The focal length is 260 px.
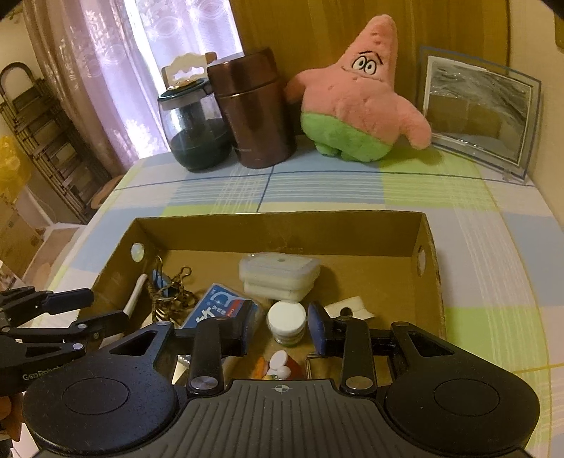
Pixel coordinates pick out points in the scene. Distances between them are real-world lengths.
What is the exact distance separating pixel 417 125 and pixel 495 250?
20.4 centimetres

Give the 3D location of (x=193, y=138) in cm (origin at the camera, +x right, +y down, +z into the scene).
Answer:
(-15.8, -19.0, 43.2)

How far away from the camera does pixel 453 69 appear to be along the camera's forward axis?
28.7 centimetres

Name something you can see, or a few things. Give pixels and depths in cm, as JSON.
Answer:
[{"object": "white-capped bottle", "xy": [286, 322], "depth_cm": 21.0}]

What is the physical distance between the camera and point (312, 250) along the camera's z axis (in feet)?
0.939

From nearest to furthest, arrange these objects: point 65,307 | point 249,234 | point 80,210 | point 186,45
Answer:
point 65,307
point 249,234
point 186,45
point 80,210

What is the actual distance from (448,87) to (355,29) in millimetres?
181

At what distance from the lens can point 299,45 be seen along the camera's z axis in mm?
358

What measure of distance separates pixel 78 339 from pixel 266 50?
0.419 metres

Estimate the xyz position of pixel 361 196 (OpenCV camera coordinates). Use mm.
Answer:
(108, -66, 345)

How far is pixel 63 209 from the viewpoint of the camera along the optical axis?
4.869 feet

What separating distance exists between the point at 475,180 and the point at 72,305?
0.538 meters

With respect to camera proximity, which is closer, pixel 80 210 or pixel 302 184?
pixel 302 184

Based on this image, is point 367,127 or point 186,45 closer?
point 367,127

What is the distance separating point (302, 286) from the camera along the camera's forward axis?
0.709ft

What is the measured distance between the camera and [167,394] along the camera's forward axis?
0.050 meters

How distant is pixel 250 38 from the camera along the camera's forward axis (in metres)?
0.360

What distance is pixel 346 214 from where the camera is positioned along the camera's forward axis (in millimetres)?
240
